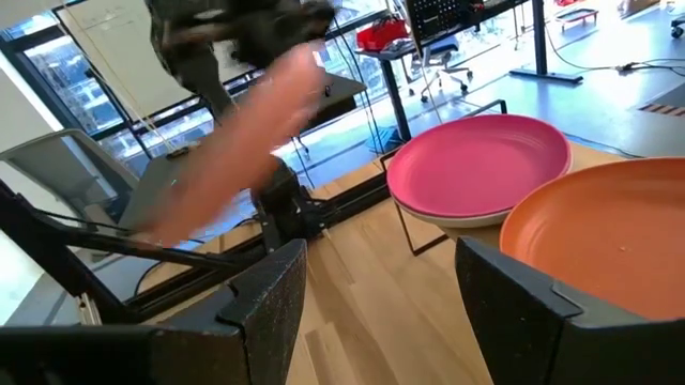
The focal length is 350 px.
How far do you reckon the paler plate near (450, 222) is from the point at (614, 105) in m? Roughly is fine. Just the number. 2.8
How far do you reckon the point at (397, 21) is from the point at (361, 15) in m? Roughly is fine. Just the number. 0.9
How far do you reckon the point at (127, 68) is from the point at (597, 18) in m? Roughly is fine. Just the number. 4.7
